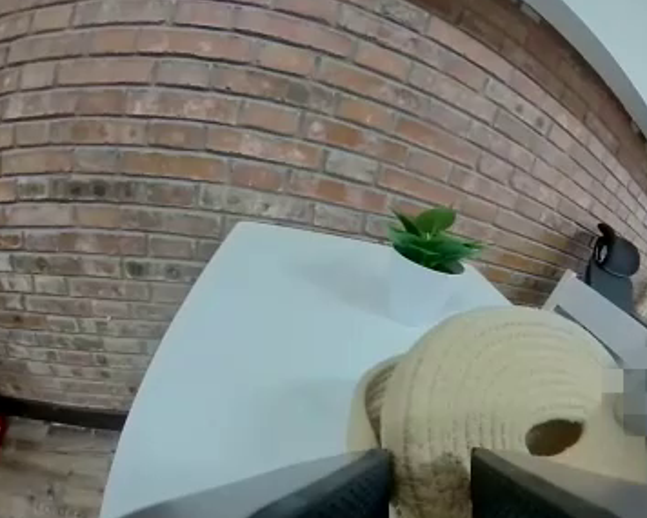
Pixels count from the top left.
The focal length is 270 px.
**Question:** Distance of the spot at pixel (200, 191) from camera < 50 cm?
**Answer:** no

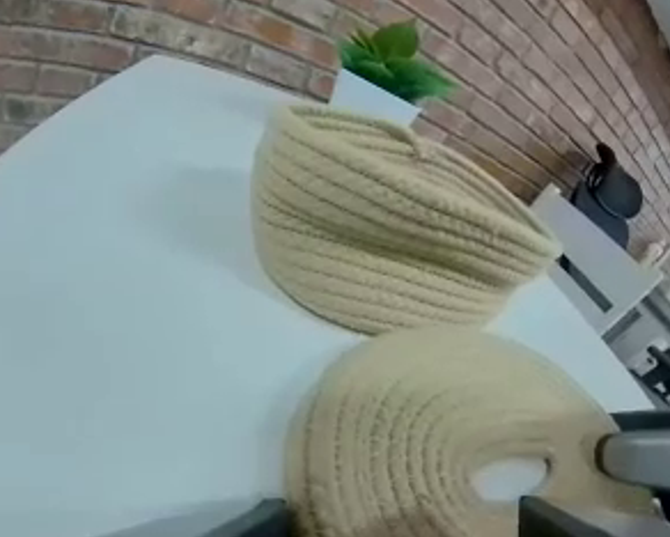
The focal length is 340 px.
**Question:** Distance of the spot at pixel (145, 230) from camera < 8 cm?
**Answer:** no

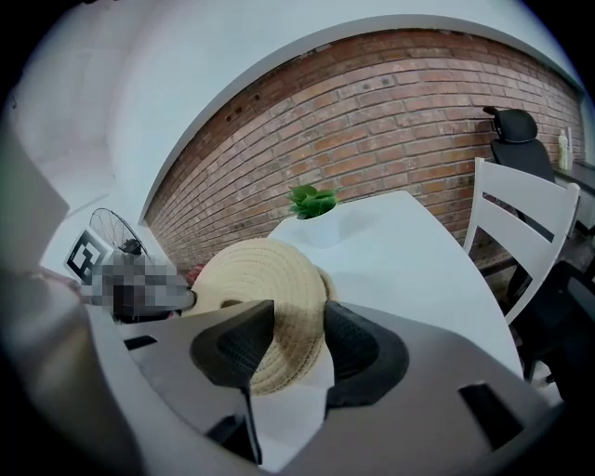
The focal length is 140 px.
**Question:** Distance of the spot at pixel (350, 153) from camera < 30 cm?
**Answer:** no

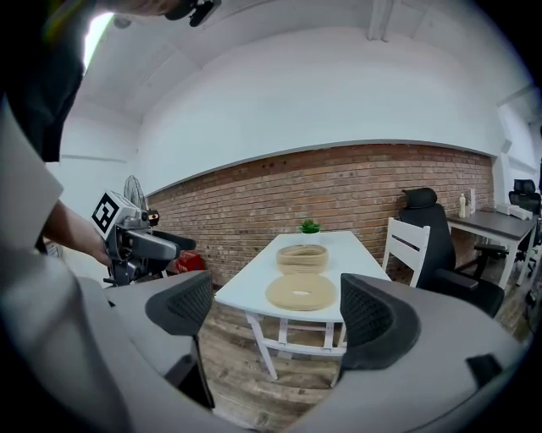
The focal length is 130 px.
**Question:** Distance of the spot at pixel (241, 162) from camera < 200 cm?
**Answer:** yes

